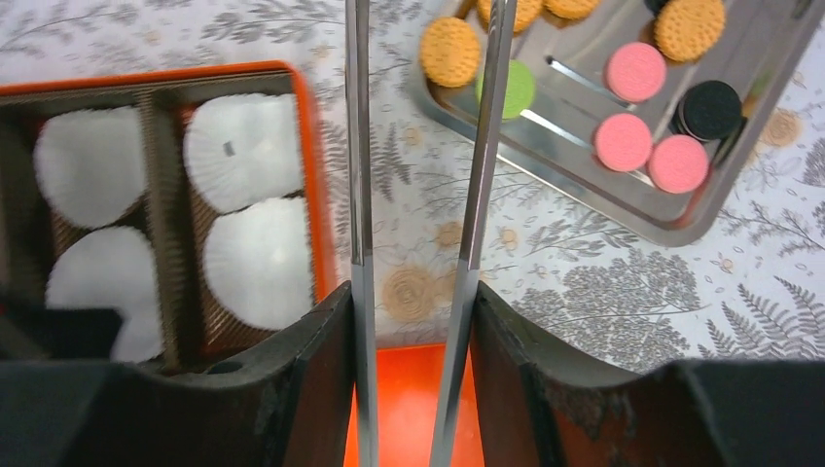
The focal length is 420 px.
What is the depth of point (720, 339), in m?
0.33
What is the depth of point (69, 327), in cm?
23.3
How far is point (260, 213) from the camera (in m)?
0.32
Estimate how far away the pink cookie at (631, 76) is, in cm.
31.5
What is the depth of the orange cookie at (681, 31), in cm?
30.9
